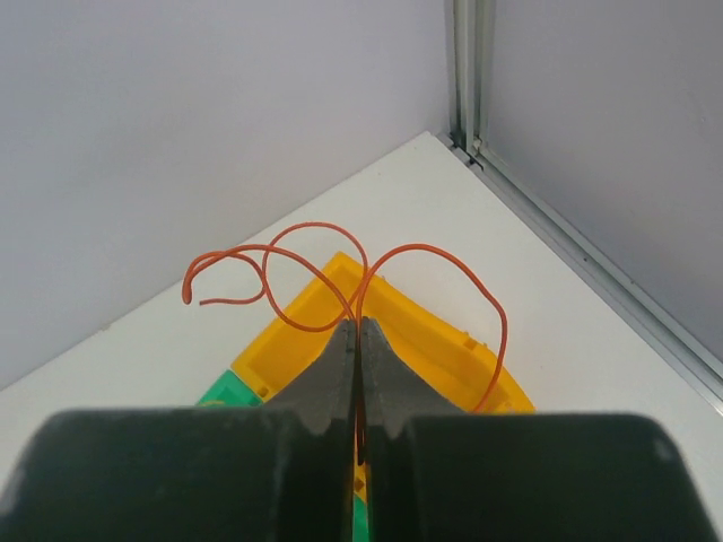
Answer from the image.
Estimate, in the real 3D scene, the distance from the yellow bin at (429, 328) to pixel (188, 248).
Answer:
Around 26.1 centimeters, point to point.
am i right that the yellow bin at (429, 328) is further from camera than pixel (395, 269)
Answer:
No
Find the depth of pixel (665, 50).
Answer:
26.0 centimeters.
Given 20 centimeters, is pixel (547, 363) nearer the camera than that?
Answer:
No
